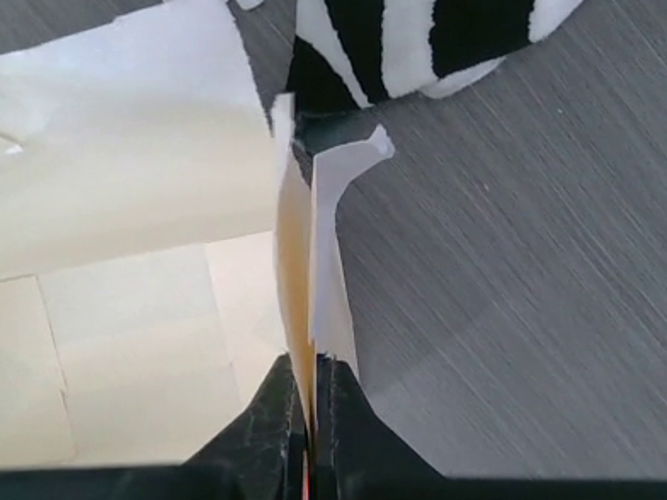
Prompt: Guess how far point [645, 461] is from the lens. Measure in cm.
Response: 42.1 centimetres

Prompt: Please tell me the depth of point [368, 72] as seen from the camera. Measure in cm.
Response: 37.5 centimetres

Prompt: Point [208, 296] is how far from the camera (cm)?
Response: 26.0 centimetres

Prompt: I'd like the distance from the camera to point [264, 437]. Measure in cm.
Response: 9.3 centimetres

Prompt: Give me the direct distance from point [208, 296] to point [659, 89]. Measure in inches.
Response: 12.4 inches

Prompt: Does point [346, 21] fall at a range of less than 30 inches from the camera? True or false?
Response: True

